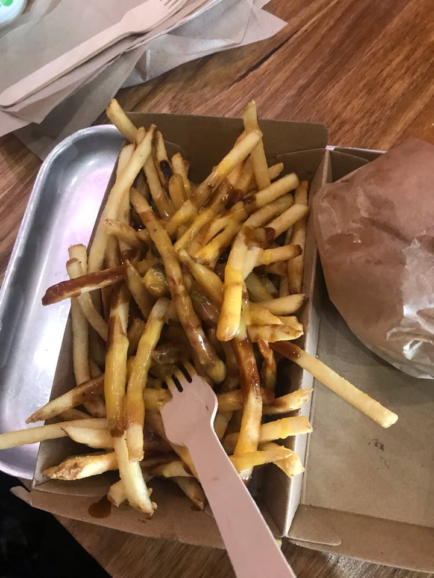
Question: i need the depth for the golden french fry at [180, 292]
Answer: That's 289 millimeters.

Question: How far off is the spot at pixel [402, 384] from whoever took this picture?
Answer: Close to 326 millimeters.

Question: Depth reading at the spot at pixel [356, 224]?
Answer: It's 301 millimeters away.

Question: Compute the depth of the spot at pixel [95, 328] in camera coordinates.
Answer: Its depth is about 312 millimeters.

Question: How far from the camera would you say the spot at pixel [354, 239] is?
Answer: About 300 millimeters from the camera.

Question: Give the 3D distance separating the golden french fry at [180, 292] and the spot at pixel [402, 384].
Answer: It comes to 118 millimeters.

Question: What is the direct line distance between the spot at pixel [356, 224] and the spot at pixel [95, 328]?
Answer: My estimate is 126 millimeters.

